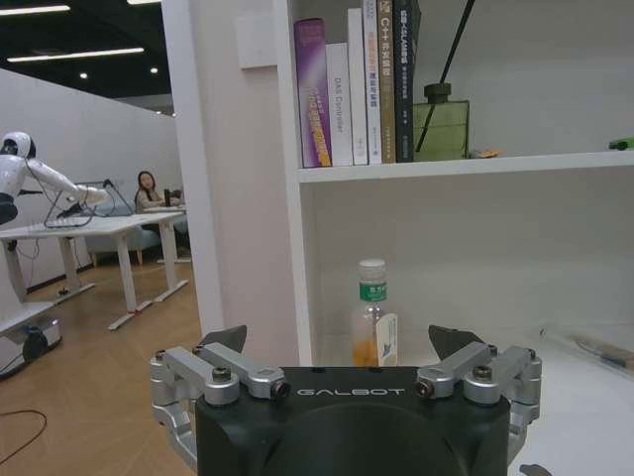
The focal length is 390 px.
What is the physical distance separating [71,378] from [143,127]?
4.321 meters

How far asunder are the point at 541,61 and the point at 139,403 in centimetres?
210.5

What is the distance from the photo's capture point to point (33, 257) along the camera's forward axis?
388.8cm

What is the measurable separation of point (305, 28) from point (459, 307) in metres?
0.583

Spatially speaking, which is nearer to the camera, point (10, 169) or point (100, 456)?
point (100, 456)

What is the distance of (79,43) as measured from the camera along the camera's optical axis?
5.351 metres

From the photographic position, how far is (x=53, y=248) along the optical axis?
421.9 cm

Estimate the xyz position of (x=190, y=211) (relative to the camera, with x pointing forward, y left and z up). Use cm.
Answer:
(79.1, 26.0, 6.5)

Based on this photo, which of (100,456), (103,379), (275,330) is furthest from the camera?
(103,379)

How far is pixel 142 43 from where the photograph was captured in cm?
550.8

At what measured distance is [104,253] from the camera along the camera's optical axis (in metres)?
5.040

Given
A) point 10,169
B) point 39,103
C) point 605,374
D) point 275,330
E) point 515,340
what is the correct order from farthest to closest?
point 39,103
point 10,169
point 275,330
point 515,340
point 605,374

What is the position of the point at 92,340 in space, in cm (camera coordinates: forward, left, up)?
(270.1, 157.5, -67.2)

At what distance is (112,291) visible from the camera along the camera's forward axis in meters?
3.800

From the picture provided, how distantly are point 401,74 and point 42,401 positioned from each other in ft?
7.799

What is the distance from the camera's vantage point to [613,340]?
72.2cm

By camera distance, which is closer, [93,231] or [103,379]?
[103,379]

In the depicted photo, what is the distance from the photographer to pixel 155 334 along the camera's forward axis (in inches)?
107.49

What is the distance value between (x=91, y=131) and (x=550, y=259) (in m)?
5.217

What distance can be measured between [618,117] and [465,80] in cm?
28.5

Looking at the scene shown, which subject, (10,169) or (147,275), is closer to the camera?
(10,169)

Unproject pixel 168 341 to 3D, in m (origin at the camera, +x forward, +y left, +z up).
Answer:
(2.568, 0.988, -0.643)

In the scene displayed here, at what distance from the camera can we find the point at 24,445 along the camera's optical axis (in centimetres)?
168.0
